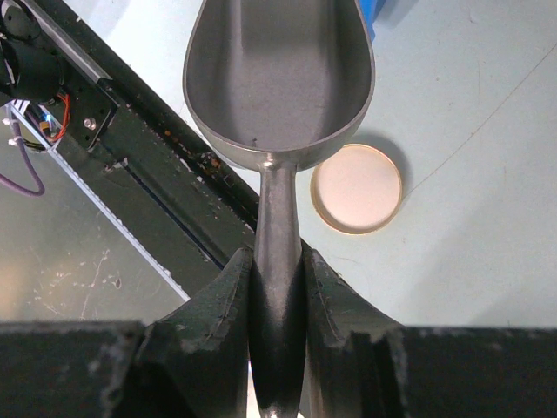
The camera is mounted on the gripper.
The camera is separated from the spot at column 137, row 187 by 44.3 centimetres.
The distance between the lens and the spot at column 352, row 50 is 16.1 centimetres.
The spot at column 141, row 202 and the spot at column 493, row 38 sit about 39.0 centimetres from each other.
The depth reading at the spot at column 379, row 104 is 34.2 centimetres.
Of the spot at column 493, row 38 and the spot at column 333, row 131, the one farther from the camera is the spot at column 493, row 38.
